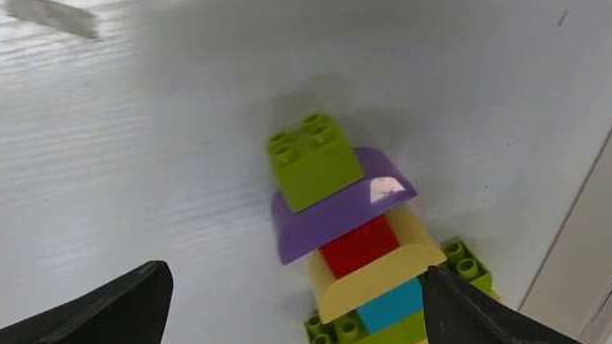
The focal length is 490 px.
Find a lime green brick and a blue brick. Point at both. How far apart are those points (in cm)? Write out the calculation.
Lime green brick: at (314, 160), depth: about 18.8 cm
Blue brick: at (394, 305), depth: about 22.9 cm
Difference across the image: about 7.3 cm
Depth difference = 22.9 - 18.8 = 4.1 cm
Straight-line distance = sqrt(difference across the image^2 + depth difference^2) = sqrt(7.3^2 + 4.1^2) = 8.4 cm
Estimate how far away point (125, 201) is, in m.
0.21
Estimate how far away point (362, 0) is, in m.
0.19
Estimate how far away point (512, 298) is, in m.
0.28
